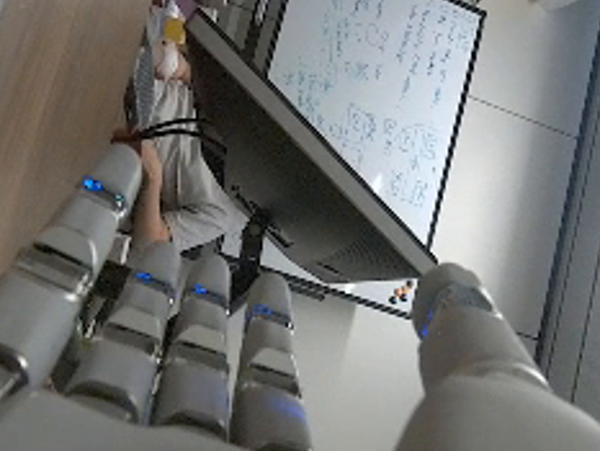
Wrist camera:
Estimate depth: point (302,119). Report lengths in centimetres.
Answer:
Roughly 63.6 cm.
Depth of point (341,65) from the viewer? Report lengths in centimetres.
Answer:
Roughly 222.0 cm.
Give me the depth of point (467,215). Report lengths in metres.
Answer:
Roughly 2.443 m.
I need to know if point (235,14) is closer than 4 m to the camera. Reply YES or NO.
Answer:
YES.
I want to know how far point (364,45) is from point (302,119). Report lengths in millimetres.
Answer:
Roughly 1700 mm.
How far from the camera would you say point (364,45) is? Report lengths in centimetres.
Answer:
Roughly 223.8 cm.
